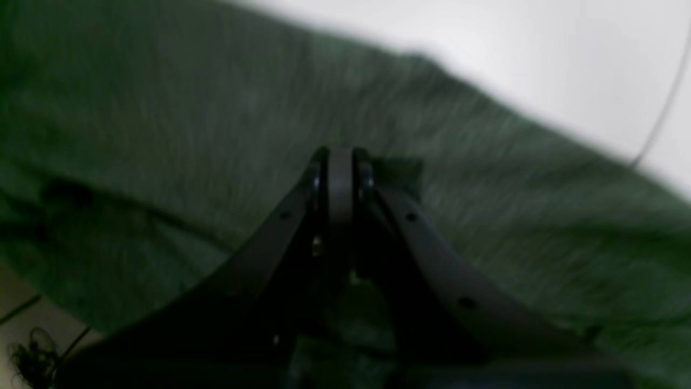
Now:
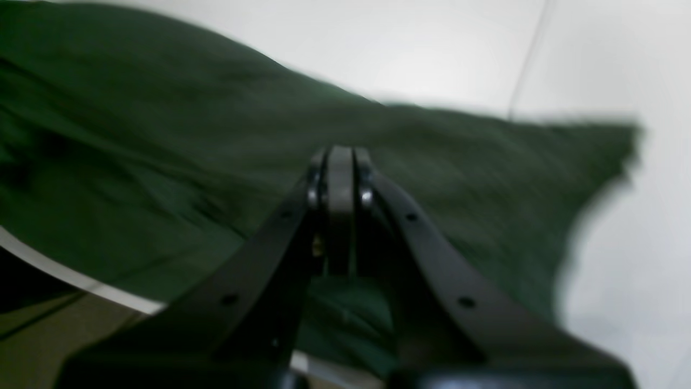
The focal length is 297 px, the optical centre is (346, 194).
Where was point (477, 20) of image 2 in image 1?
[610, 25]
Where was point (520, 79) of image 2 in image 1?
[656, 136]
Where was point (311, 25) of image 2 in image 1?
[330, 0]
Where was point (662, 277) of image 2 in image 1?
out of view
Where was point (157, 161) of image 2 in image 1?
[102, 186]
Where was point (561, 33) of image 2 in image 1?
out of view
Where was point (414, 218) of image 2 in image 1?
on the gripper
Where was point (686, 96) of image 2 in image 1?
out of view
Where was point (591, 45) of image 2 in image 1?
out of view
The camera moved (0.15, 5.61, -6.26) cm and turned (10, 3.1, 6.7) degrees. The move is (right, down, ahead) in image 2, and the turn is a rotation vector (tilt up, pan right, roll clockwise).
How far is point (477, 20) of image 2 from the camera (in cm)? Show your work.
Match in image 1: (610, 25)
Lens distortion: small
Corrected for the turn = (610, 25) rotated by (-10, -3.1, -6.7) degrees = (547, 69)
Parallax in x = 547 - 477 = 70 px
Pixels from centre = 547 - 346 = 201 px
Depth = (focal length × move right - pixels from centre × move ahead) / parallax = (297 × 0.15 - 201 × (-6.26)) / 70 = (44.55 - (-1258.26)) / 70 = 1302.81 / 70 = 18.6 cm
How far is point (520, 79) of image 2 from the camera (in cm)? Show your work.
Match in image 1: (656, 136)
Lens distortion: small
Corrected for the turn = (656, 136) rotated by (-10, -3.1, -6.7) degrees = (611, 158)
Parallax in x = 611 - 520 = 91 px
Pixels from centre = 611 - 346 = 265 px
Depth = (focal length × move right - pixels from centre × move ahead) / parallax = (297 × 0.15 - 265 × (-6.26)) / 91 = (44.55 - (-1658.9)) / 91 = 1703.45 / 91 = 18.7 cm
